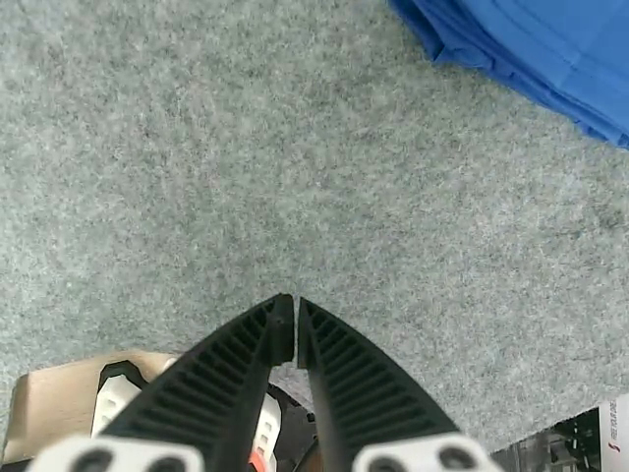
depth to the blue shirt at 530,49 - 17.7 cm
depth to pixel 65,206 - 21.9 cm
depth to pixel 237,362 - 10.4 cm
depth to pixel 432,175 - 22.3 cm
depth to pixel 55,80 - 20.1 cm
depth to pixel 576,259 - 23.8 cm
